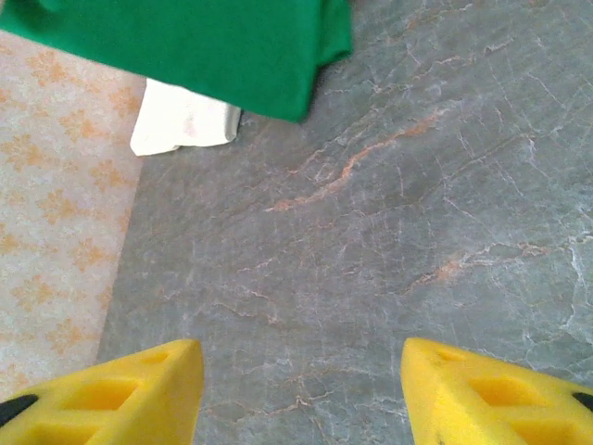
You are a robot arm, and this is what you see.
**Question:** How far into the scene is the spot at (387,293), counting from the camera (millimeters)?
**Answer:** ~240 mm

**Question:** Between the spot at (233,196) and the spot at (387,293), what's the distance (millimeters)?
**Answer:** ~217 mm

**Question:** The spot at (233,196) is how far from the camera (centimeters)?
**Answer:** ~39.5 cm

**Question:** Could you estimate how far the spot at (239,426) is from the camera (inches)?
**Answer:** ~12.3 in

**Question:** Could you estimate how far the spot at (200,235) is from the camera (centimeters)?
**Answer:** ~42.7 cm

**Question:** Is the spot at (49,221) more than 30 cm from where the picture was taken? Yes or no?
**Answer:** yes

